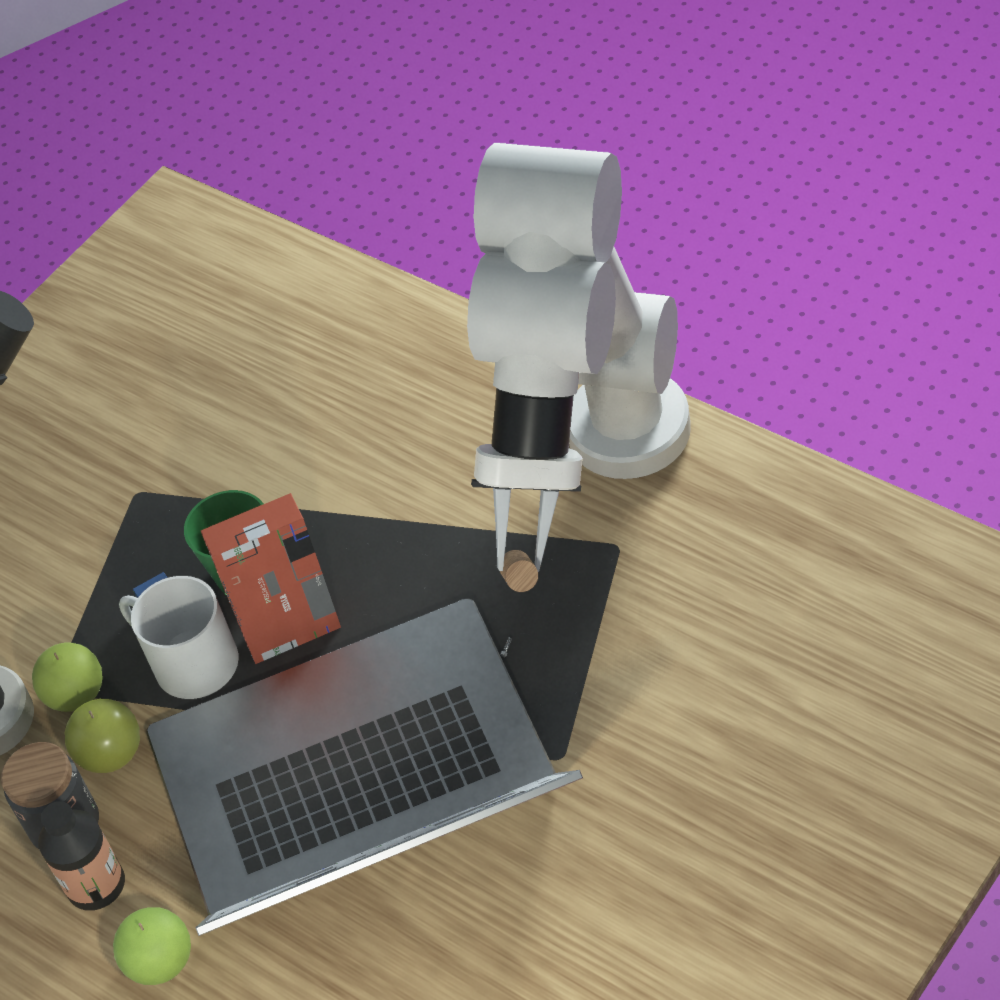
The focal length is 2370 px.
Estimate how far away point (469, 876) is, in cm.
225.0
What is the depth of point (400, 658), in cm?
240.4
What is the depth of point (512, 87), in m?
4.290
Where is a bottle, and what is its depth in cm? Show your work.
Pixel: (80, 857)
Edges: (51, 870), (105, 839)
Span in pixels = √((105 - 51)² + (870 - 839)²) = 62 px
True span ≈ 5.8 cm
Depth = focal length · true span / span in pixels = 2370 · 5.8 / 62 = 221.7 cm
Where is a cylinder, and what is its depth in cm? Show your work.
Pixel: (519, 571)
Edges: (507, 553), (530, 588)
Span in pixels = √((530 - 507)² + (588 - 553)²) = 42 px
True span ≈ 3.9 cm
Depth = focal length · true span / span in pixels = 2370 · 3.9 / 42 = 220.1 cm
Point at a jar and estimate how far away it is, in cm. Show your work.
Pixel: (43, 785)
Edges: (13, 810), (79, 774)
Span in pixels = √((79 - 13)² + (810 - 774)²) = 75 px
True span ≈ 7.0 cm
Depth = focal length · true span / span in pixels = 2370 · 7.0 / 75 = 221.2 cm
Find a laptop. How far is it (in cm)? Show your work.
Pixel: (348, 761)
Edges: (179, 828), (516, 690)
Span in pixels = √((516 - 179)² + (828 - 690)²) = 364 px
True span ≈ 35.8 cm
Depth = focal length · true span / span in pixels = 2370 · 35.8 / 364 = 233.1 cm
